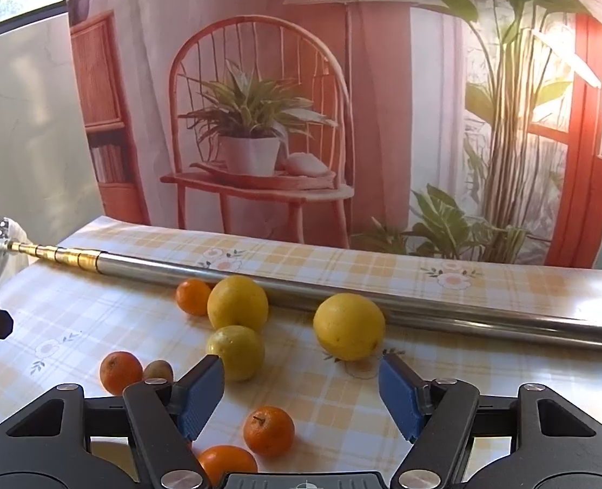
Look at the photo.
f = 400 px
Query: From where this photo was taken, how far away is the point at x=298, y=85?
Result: 710 millimetres
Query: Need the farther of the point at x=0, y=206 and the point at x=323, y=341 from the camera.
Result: The point at x=0, y=206
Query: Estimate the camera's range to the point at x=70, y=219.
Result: 1252 millimetres
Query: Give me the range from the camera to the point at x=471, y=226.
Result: 701 millimetres
